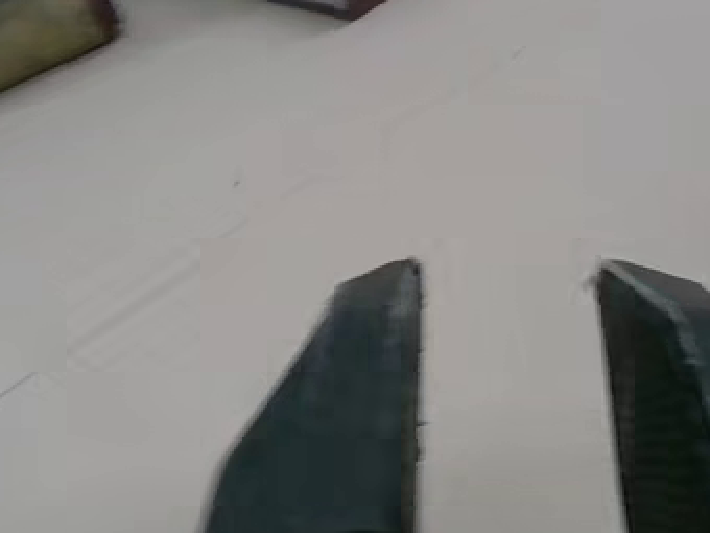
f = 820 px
Give me the depth of pixel (654, 364).
[1] 7.2 centimeters
[2] 4.5 centimeters
[3] 18.3 centimeters
[4] 11.5 centimeters
[1]
Which is closer to where the photo was taken from, pixel (414, 270) or pixel (82, 371)?
[1] pixel (82, 371)
[2] pixel (414, 270)
[2]
Taking depth into account, what's the distance between pixel (414, 270) and pixel (82, 371)?
[1] 4.6 centimeters
[2] 34.6 centimeters
[3] 9.0 centimeters
[4] 17.6 centimeters
[4]
Measure pixel (11, 61) to pixel (387, 320), straight line.
[1] 177.2 centimeters
[2] 43.1 centimeters
[3] 359.3 centimeters
[4] 87.4 centimeters
[2]
how far between pixel (253, 475) and pixel (654, 364)
[1] 1.7 centimeters
[2] 7.8 centimeters
[3] 3.6 centimeters
[3]
Is pixel (387, 320) at a shallower depth than pixel (11, 61)?
[1] Yes
[2] No
[1]
Give me the depth of pixel (617, 320).
[1] 18.6 centimeters
[2] 8.5 centimeters
[2]
